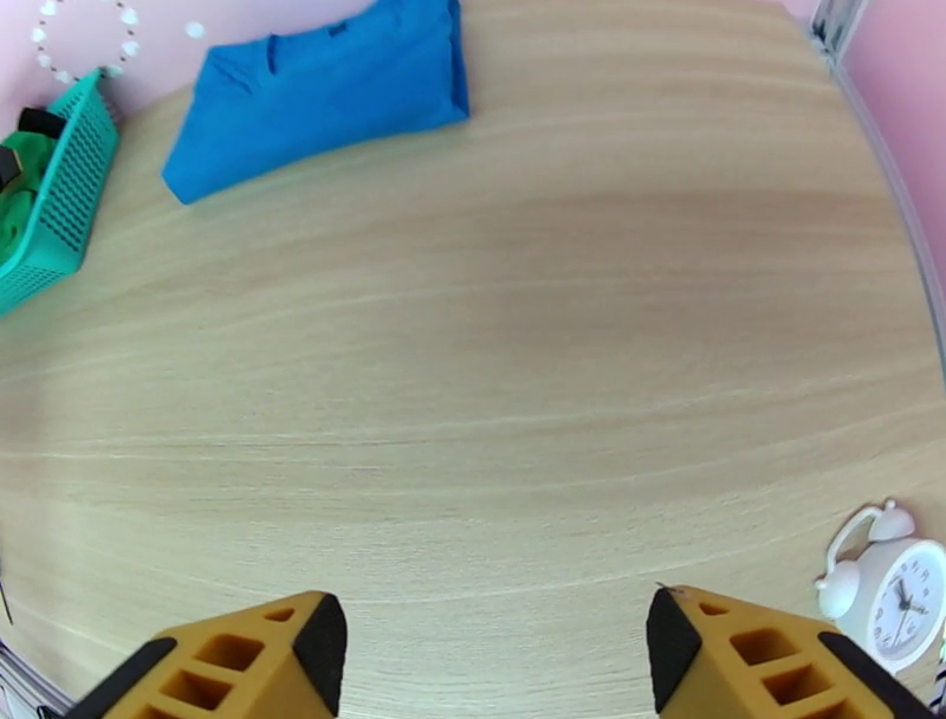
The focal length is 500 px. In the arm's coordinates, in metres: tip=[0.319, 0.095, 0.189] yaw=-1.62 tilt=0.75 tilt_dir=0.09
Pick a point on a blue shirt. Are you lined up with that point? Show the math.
Blue shirt: at (319, 95)
Where the gripper would land if lowered vertically: (536, 545)
Error right in the picture ≈ -0.145 m
Error up in the picture ≈ 0.305 m
Picture right, in the arm's axes = (cos(yaw), sin(yaw)) = (cos(-1.62), sin(-1.62)) = (-0.049, -0.999)
Picture up, in the arm's axes = (-sin(yaw), cos(yaw)) = (0.999, -0.049)
Move = error right · picture right + error up · picture up = -0.145 · (-0.049, -0.999) + 0.305 · (0.999, -0.049) = (0.312, 0.130) m
Target = tip + move = (0.319, 0.095) + (0.312, 0.130) = (0.631, 0.225) m
Length of the move = √(0.312² + 0.130²) = 0.338 m
Lined up (within 0.02 m)? 0.338 ≥ 0.02, so no
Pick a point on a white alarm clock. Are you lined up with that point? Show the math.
White alarm clock: at (881, 585)
Where the gripper would land if lowered vertically: (536, 545)
Error right in the picture ≈ 0.204 m
Error up in the picture ≈ -0.046 m
Picture right, in the arm's axes = (cos(yaw), sin(yaw)) = (cos(-1.62), sin(-1.62)) = (-0.049, -0.999)
Picture up, in the arm's axes = (-sin(yaw), cos(yaw)) = (0.999, -0.049)
Move = error right · picture right + error up · picture up = 0.204 · (-0.049, -0.999) + (-0.046) · (0.999, -0.049) = (-0.056, -0.202) m
Target = tip + move = (0.319, 0.095) + (-0.056, -0.202) = (0.263, -0.107) m
Length of the move = √((-0.056)² + (-0.202)²) = 0.210 m
Lined up (within 0.02 m)? 0.210 ≥ 0.02, so no
